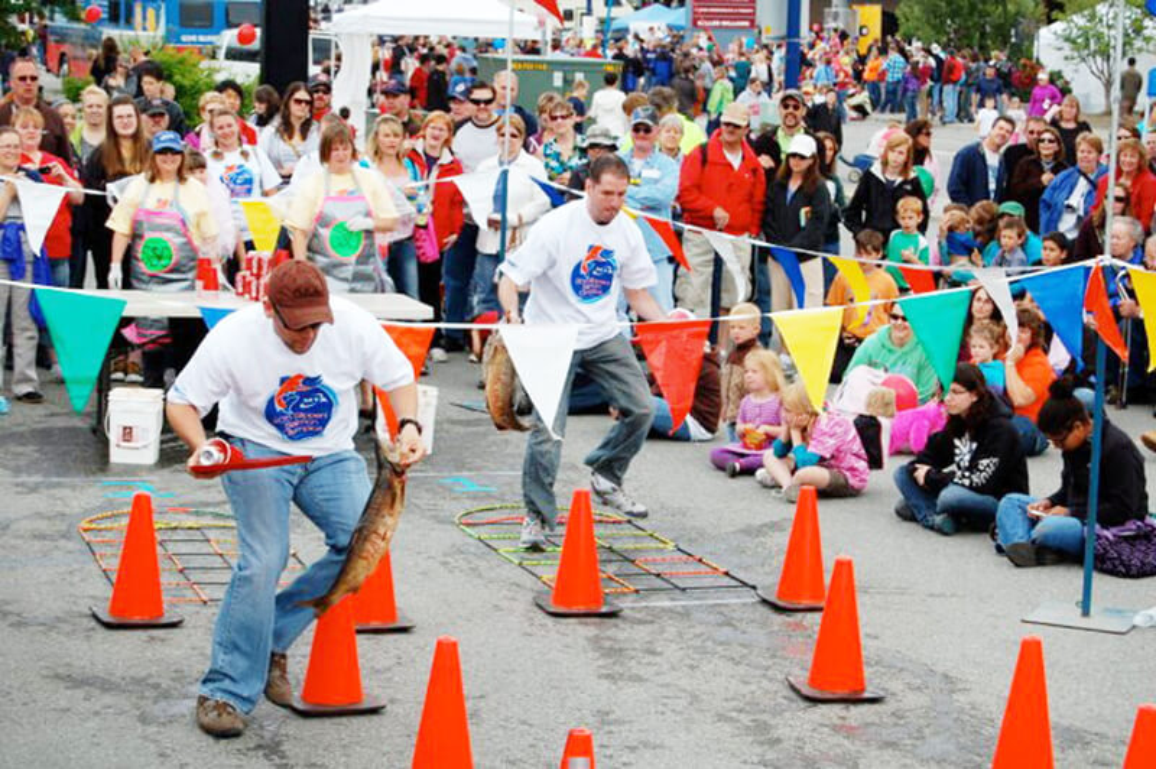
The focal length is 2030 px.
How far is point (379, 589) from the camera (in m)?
8.695
